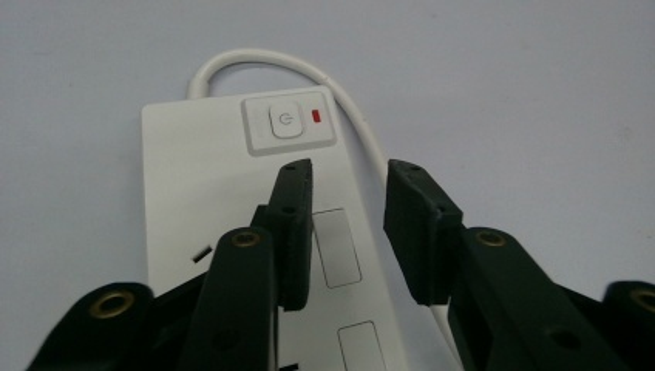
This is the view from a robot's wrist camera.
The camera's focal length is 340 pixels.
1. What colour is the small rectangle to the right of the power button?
Red.
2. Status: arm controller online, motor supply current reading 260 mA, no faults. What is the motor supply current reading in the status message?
The motor supply current reading is 260 mA.
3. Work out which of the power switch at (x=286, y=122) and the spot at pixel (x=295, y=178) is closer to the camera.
The spot at pixel (x=295, y=178)
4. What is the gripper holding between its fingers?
The gripper isn't holding anything; its fingers are open.
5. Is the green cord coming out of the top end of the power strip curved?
It's curved, but white, not green.
